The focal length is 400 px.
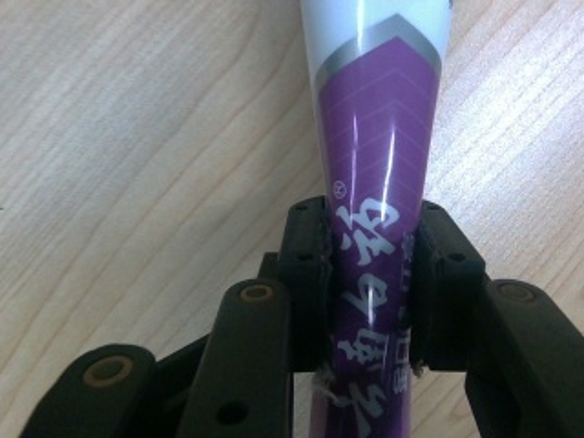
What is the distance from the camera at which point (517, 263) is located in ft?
0.383

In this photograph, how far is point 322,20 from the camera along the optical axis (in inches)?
2.78

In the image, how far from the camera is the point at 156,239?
119 mm

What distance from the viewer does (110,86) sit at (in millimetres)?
110

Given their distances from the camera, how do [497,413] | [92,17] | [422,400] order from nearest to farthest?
1. [497,413]
2. [92,17]
3. [422,400]

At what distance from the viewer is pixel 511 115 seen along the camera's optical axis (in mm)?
107

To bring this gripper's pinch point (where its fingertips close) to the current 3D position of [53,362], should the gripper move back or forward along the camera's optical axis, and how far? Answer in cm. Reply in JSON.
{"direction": "forward", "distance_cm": 1.9}

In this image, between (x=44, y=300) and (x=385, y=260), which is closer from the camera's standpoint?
(x=385, y=260)

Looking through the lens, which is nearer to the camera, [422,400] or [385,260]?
[385,260]

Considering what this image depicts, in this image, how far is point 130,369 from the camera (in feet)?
0.194

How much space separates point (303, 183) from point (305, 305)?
4.8 centimetres

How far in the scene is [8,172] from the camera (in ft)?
0.379

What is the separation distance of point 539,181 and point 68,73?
0.134 meters

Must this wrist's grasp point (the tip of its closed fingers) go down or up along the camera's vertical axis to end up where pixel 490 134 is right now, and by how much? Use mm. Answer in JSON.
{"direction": "up", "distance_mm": 26}

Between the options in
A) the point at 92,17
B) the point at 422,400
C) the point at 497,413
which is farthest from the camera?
the point at 422,400

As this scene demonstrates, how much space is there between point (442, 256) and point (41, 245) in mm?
111

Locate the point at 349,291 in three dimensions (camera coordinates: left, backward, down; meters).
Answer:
(-0.012, -0.078, 0.014)

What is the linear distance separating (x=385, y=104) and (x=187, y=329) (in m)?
0.092

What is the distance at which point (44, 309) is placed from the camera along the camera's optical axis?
4.92 inches

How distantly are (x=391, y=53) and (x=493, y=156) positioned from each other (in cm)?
6.0

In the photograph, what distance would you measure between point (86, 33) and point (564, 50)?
128 mm

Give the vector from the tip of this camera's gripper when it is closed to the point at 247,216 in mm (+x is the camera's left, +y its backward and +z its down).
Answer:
(32, -6, -3)

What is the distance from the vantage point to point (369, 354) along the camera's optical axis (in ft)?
0.254

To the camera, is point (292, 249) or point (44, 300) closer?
point (292, 249)

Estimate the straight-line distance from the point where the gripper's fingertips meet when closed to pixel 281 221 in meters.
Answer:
0.023

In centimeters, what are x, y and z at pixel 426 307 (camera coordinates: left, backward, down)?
(-2.6, -7.4, 1.7)

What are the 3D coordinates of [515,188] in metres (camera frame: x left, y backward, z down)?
(-0.066, -0.111, -0.009)
